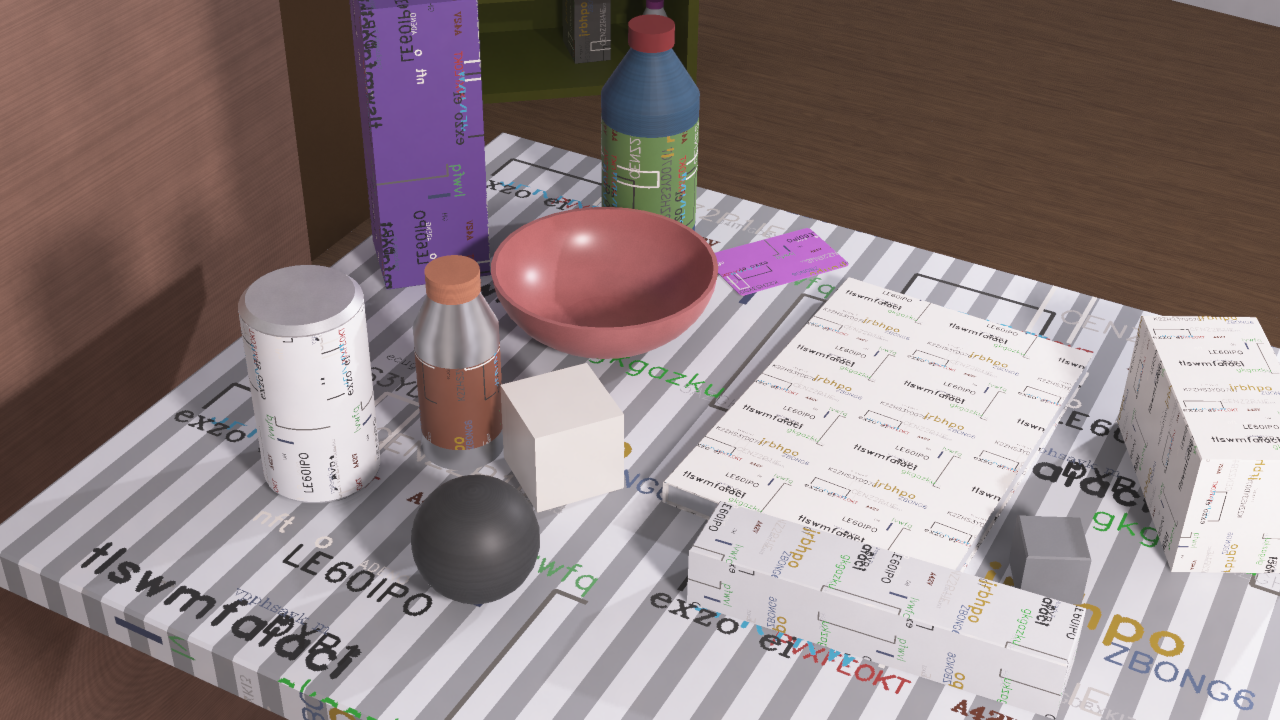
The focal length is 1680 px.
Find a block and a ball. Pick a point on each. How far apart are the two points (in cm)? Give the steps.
Block: at (1050, 557), depth ~ 86.4 cm
Ball: at (475, 539), depth ~ 83.7 cm
Gap in the image plane ~ 29.4 cm
Depth gap = 86.4 - 83.7 = 2.7 cm
Distance = sqrt(gap in the image plane**2 + depth gap**2) = sqrt(29.4**2 + 2.7**2) = 29.5 cm
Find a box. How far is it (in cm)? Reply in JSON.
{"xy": [1207, 440], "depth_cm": 87.0}
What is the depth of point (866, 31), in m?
3.048
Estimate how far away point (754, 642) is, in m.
0.858
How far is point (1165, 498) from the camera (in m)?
0.915
